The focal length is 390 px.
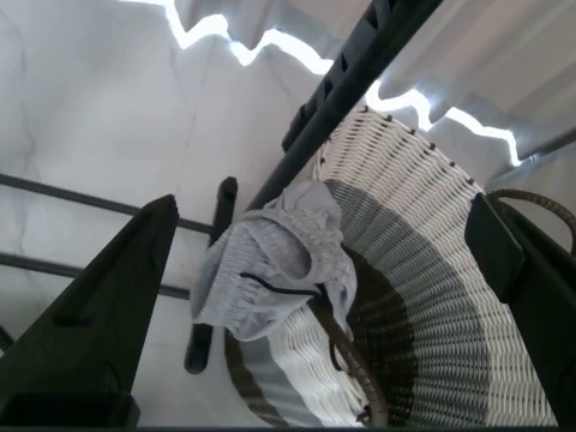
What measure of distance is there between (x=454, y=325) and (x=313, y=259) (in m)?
0.428

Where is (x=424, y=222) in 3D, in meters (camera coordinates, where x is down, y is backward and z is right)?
(0.010, -0.601, 0.213)

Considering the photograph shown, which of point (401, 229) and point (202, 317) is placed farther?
point (401, 229)

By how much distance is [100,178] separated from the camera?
2.555 ft

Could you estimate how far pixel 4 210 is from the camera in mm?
690

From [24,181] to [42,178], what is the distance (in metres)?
0.030

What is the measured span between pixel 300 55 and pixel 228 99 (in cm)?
26.3

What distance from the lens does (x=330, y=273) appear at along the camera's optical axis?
12.76 inches

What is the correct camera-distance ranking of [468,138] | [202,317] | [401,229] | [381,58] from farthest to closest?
[468,138], [401,229], [202,317], [381,58]

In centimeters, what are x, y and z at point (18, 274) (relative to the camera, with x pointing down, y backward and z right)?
(9.8, -65.7, -45.4)

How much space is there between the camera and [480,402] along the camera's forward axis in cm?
54.7

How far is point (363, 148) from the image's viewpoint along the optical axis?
0.573 metres

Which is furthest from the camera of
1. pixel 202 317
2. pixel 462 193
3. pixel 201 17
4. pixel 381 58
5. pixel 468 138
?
pixel 468 138

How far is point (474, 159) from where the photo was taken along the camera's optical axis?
1.208 metres

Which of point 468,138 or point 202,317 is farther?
point 468,138

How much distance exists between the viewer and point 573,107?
3.574 feet

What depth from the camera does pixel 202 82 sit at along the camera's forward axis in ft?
3.151

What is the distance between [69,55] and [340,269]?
2.763 feet

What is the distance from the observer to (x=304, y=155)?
16.42 inches

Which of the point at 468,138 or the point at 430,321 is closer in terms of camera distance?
the point at 430,321

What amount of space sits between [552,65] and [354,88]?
3.135ft

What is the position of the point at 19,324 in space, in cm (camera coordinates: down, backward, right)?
(17.7, -63.6, -43.8)

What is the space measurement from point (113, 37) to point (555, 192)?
1.191 metres
